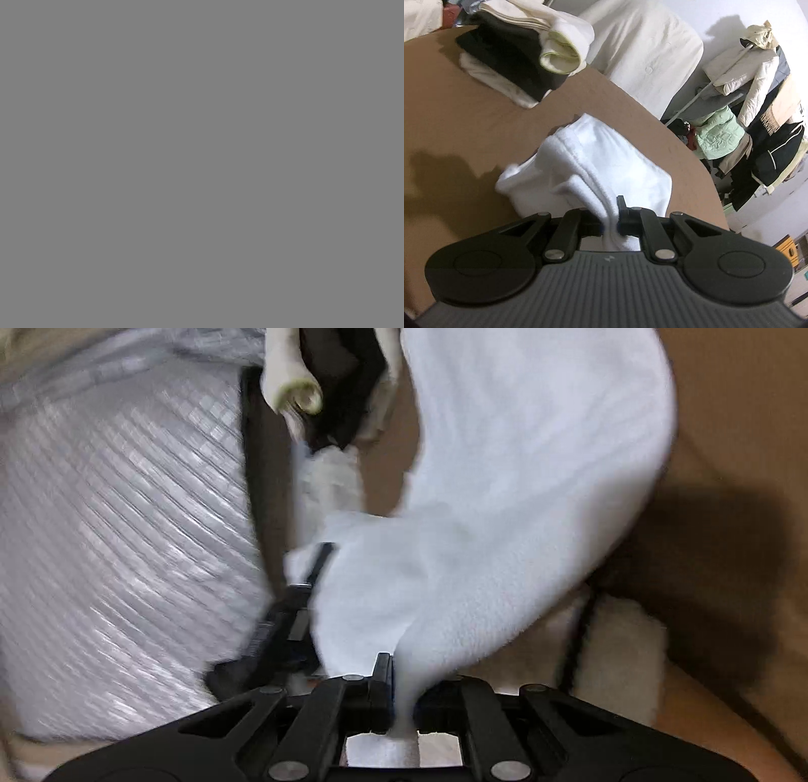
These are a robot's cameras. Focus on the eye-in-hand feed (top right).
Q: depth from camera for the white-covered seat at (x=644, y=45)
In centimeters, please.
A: 97.2 cm
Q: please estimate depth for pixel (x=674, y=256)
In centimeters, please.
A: 6.2 cm
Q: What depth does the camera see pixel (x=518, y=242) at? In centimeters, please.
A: 6.7 cm
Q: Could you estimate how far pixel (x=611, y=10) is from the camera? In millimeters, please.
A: 888 mm
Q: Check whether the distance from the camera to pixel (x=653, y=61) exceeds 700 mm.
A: Yes
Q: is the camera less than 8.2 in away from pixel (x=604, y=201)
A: Yes
